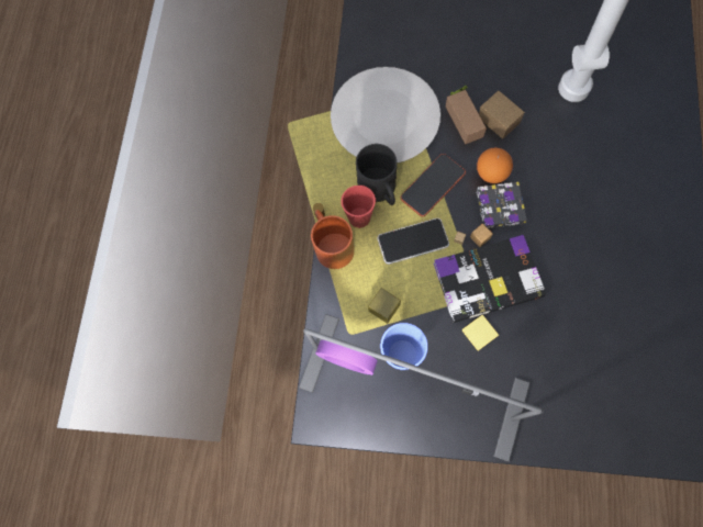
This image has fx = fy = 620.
Quick one: depth of the cup @ (404, 344)?
Answer: 1.18 metres
How far apart, point to point, are the cup @ (404, 344) and the box @ (501, 205)?
Answer: 0.39 metres
What depth would a depth sensor at the camera report for the mug @ (332, 240)?
Answer: 1.35 metres
What's the range from the camera to the box @ (501, 205)?
Answer: 1.33 metres
How far does pixel (494, 126) lie from the point of view of this shot?
Answer: 1.39 metres
